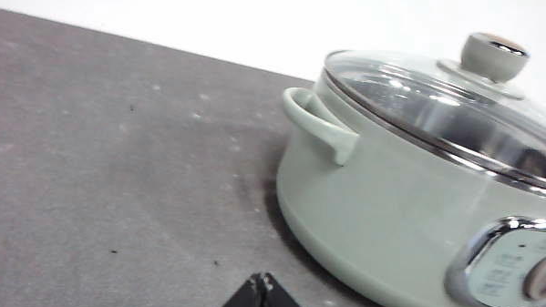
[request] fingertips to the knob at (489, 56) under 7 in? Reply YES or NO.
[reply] NO.
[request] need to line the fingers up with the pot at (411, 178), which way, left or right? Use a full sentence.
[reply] Relative to the end effector, the pot at (411, 178) falls on the right.
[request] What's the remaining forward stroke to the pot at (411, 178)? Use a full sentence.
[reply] In the gripper's forward direction, the gap from the tips to the pot at (411, 178) measures 13.3 cm.
